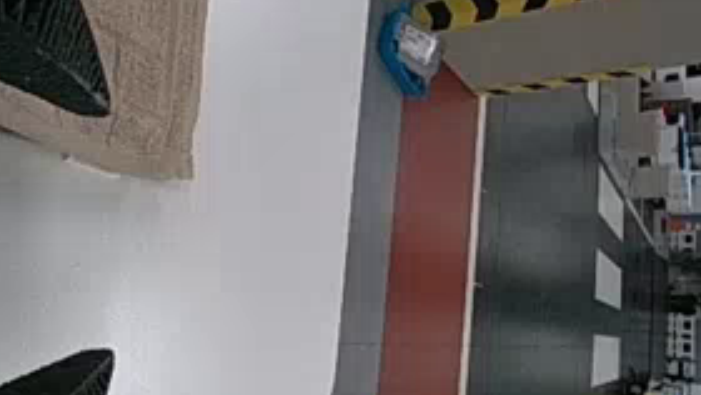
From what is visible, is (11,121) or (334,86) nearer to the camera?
(11,121)

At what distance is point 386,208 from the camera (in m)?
2.142

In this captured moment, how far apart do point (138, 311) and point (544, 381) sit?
4450mm

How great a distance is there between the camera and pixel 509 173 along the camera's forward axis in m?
3.469

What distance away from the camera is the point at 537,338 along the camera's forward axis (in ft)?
13.173

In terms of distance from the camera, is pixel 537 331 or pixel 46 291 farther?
pixel 537 331

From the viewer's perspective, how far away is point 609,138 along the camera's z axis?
6.330m

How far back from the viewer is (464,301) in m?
2.809

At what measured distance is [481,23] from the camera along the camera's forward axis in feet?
7.479

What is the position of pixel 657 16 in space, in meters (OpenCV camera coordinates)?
(1.133, -0.670, 2.117)

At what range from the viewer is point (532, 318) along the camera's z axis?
3.890 m

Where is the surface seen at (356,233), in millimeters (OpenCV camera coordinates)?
(19, 132, 1945)

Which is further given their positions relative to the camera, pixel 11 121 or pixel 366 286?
pixel 366 286

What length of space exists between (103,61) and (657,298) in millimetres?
13859

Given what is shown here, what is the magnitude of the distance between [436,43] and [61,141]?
81.76 inches

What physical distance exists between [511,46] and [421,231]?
893mm

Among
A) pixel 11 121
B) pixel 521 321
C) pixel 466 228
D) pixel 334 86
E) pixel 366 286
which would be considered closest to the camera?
pixel 11 121

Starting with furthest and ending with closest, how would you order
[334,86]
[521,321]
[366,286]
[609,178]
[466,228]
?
[609,178] → [521,321] → [466,228] → [366,286] → [334,86]

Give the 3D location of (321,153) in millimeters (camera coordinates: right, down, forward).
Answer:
(-22, -32, 407)

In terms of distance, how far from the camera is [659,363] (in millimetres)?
12441

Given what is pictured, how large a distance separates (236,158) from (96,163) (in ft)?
0.318

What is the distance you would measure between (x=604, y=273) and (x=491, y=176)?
4.115m

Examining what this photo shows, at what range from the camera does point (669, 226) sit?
12838 mm
